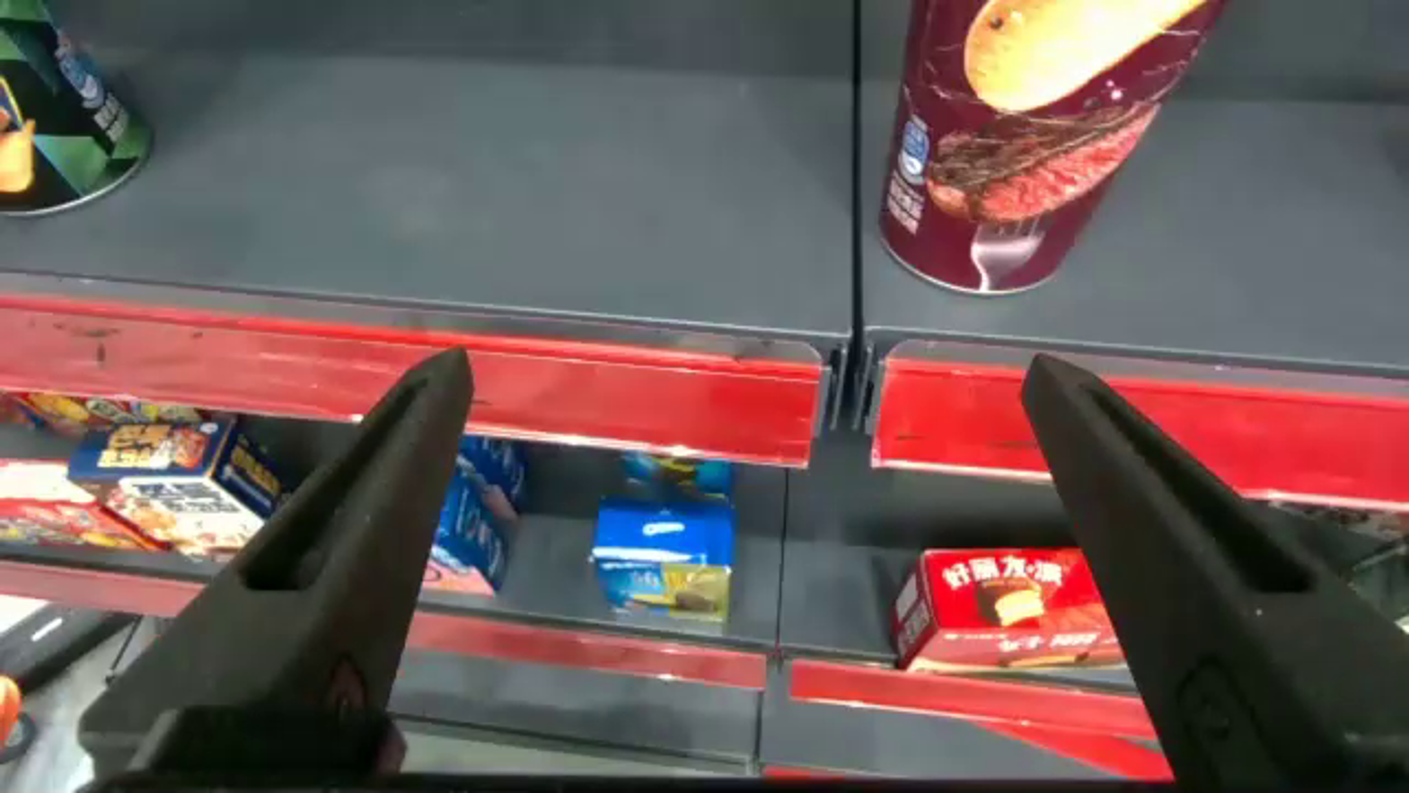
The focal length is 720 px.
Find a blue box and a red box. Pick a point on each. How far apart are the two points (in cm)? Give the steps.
Blue box: pixel (663, 549), depth ≈ 45.9 cm
Red box: pixel (1000, 609), depth ≈ 45.4 cm
Difference in the image plane ≈ 21.7 cm
Depth difference = 45.9 − 45.4 = 0.5 cm
Total distance = √(difference in the image plane² + depth difference²) = √(21.7² + 0.5²) = 21.7 cm
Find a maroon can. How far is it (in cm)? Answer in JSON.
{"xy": [1040, 75], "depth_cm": 17.1}
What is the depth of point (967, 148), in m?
0.191
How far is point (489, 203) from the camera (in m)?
0.267
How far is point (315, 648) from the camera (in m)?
0.071
